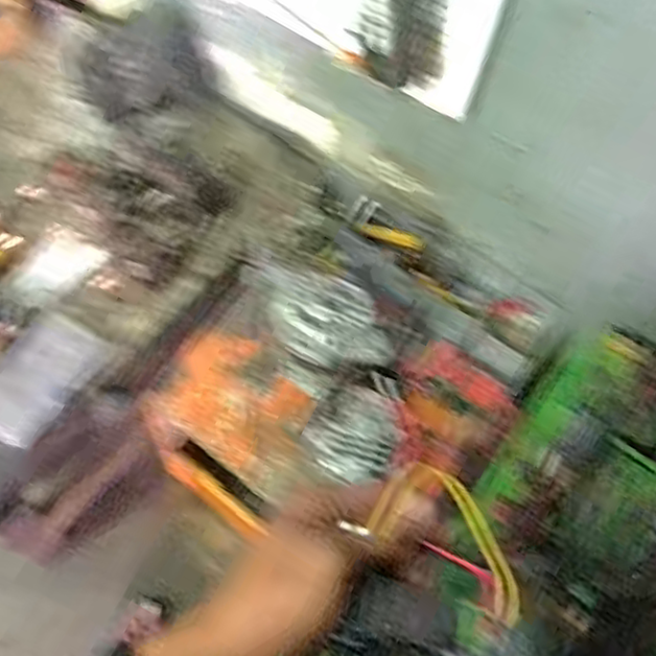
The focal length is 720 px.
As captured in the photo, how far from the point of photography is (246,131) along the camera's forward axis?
1191 millimetres

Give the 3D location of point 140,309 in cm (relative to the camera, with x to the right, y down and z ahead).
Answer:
(-26.8, -2.7, 101.7)

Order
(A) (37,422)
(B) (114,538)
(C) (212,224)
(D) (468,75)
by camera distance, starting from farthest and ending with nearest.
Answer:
(B) (114,538), (C) (212,224), (A) (37,422), (D) (468,75)

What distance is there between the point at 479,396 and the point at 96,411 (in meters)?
0.558

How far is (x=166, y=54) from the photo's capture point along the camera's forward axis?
1.131 meters

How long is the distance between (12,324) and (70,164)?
0.869 feet

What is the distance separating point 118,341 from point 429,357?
1.551 ft

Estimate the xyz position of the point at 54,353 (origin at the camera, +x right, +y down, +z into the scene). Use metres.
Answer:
(-0.378, 0.035, 0.984)

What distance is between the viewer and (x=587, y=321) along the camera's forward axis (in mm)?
1049

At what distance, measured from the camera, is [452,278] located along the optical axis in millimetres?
1138

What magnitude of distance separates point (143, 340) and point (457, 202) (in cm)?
52.4

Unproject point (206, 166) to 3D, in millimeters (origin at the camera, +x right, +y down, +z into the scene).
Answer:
(-204, -270, 1177)

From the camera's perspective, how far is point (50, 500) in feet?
4.458

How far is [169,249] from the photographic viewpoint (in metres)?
1.033

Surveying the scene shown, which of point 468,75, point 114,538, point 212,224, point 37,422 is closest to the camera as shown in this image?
point 468,75

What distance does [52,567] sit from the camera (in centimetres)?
137.0

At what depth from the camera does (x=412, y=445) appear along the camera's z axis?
979 millimetres

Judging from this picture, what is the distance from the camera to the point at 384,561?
392 millimetres

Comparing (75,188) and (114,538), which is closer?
(75,188)

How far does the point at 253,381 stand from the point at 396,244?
0.313 metres

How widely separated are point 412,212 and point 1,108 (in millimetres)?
718

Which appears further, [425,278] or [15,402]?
[425,278]

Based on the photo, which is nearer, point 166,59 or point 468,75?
point 468,75
